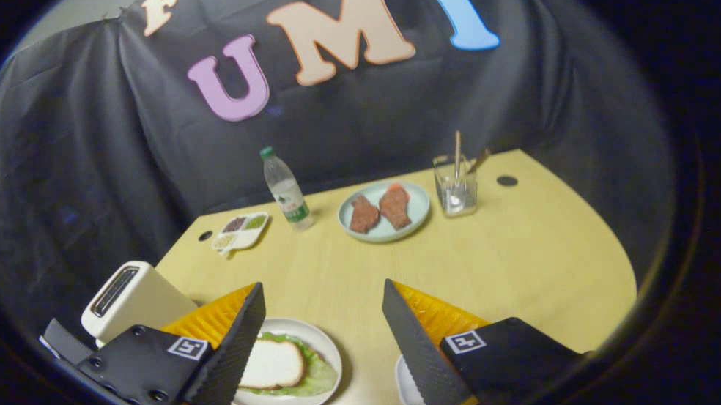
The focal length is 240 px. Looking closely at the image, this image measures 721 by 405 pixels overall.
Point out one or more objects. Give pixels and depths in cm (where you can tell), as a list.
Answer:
- clear glass (456, 191)
- pale green plate (420, 214): 49.3 cm
- water bottle (287, 190)
- white plate (326, 346): 27.1 cm
- white toaster (133, 296)
- small divided dish (242, 231): 59.7 cm

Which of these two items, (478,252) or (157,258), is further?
(157,258)

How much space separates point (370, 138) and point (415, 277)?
0.509 m

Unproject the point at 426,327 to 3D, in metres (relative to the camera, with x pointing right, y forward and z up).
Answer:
(0.032, 0.094, -0.065)

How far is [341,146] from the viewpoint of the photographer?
74.0cm

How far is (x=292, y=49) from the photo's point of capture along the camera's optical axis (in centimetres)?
55.1

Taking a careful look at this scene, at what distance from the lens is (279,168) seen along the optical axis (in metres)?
0.491

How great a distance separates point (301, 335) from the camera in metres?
0.293

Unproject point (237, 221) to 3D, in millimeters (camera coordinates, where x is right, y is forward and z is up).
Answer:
(-373, 662, -70)

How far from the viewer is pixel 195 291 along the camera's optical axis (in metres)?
0.426

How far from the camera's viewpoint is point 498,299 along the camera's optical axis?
0.932 ft

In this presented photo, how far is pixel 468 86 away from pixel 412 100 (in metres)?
0.190

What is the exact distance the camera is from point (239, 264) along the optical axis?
0.495 metres

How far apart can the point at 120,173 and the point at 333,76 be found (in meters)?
0.887

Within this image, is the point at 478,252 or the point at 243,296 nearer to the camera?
the point at 243,296

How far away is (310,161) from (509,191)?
611mm

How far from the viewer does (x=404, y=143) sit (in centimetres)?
72.2

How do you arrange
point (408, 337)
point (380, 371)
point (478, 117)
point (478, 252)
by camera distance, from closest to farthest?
point (408, 337), point (380, 371), point (478, 252), point (478, 117)
